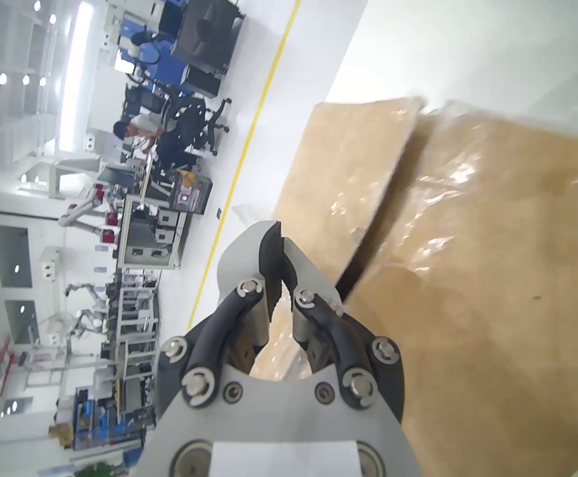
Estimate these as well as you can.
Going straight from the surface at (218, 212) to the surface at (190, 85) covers 189.5 centimetres.
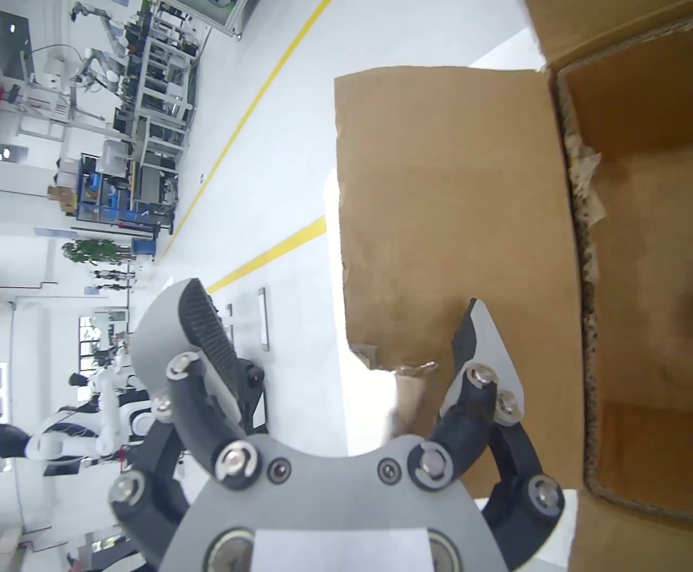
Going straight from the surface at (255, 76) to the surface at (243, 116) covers 34.4 centimetres.
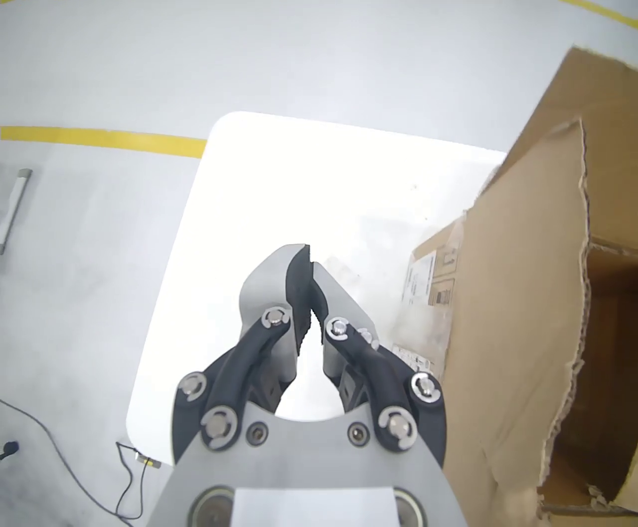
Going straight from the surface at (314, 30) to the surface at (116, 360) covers 183.7 centimetres.
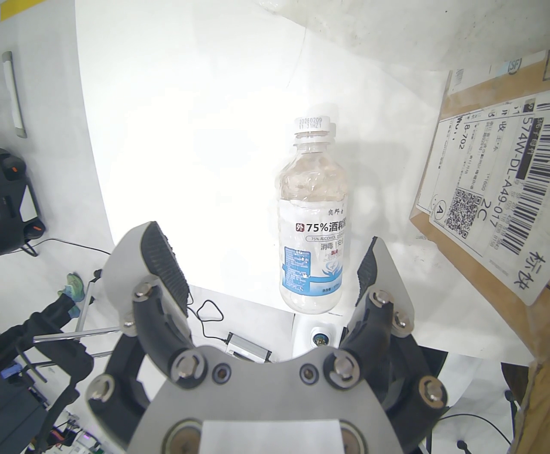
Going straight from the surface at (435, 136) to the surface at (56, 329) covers 165.2 centimetres.
